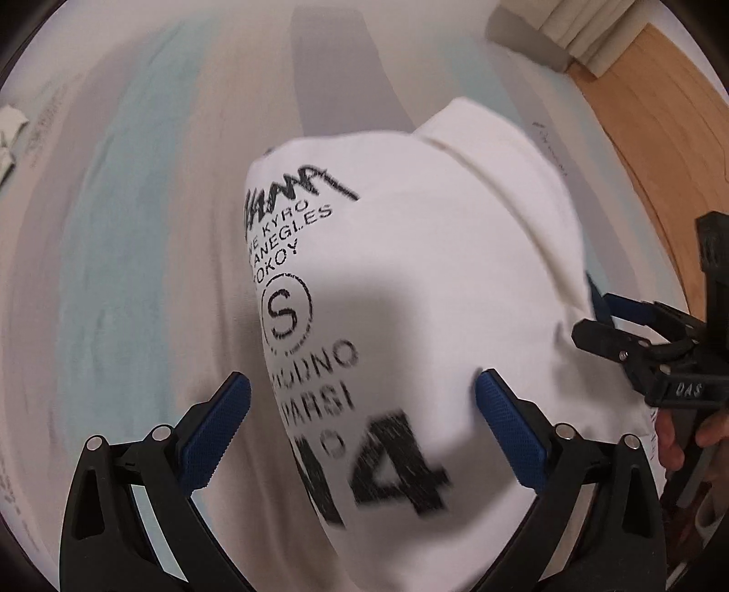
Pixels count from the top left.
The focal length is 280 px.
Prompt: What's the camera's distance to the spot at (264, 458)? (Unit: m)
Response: 0.155

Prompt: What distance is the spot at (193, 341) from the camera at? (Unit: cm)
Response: 17.0

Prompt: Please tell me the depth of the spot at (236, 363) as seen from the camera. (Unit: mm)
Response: 172

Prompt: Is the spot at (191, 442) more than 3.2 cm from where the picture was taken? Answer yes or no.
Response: yes

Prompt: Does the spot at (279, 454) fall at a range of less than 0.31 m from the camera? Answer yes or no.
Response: yes

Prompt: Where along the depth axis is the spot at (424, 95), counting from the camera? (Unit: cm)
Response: 32.9

